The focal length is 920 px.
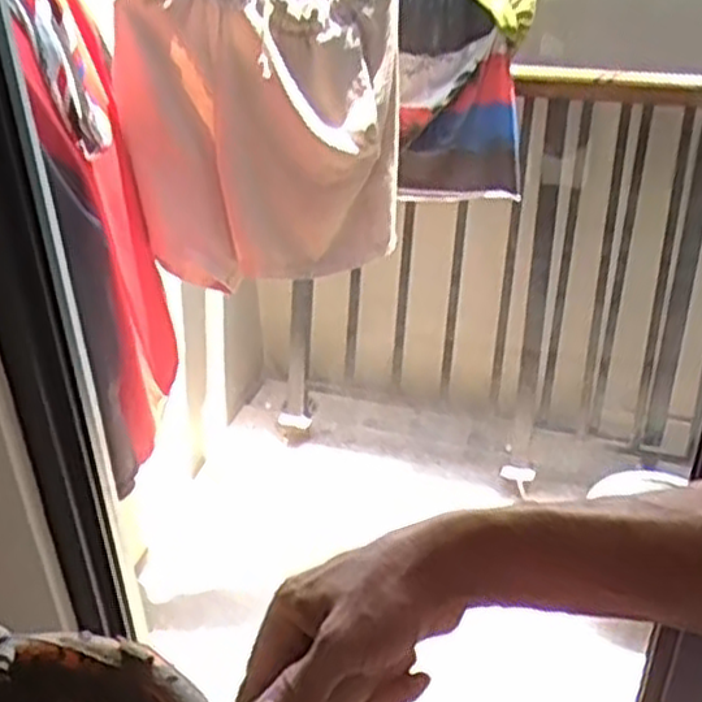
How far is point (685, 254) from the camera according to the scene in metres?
1.320

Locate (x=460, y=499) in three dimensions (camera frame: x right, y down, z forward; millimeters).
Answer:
(257, 348, 2165)

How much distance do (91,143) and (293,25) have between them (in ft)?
0.963

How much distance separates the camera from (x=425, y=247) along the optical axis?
161.1 cm

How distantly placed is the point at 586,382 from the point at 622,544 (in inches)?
54.24

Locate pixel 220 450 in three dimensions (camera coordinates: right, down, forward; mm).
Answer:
(-294, 224, 2065)

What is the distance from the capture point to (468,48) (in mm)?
1263

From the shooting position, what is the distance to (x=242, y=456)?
2087 mm

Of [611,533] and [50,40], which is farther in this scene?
[50,40]

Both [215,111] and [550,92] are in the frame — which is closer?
[215,111]

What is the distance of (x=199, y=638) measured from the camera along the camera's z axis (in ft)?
5.818

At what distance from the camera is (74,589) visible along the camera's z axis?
1.077m

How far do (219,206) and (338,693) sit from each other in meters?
0.973

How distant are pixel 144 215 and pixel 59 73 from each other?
0.960 feet

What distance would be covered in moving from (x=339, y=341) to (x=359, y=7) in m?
0.817

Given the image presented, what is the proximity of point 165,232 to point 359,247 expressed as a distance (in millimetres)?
289

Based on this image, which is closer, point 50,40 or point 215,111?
point 50,40

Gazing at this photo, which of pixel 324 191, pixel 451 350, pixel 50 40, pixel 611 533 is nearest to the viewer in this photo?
pixel 611 533

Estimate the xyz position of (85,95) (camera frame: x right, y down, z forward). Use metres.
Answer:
(-0.319, -0.306, 1.100)

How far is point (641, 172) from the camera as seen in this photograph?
1.273m

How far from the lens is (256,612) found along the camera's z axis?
1.827 meters

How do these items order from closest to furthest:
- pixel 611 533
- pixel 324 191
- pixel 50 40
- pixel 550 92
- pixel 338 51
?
1. pixel 611 533
2. pixel 50 40
3. pixel 338 51
4. pixel 324 191
5. pixel 550 92

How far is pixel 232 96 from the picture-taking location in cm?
121.3
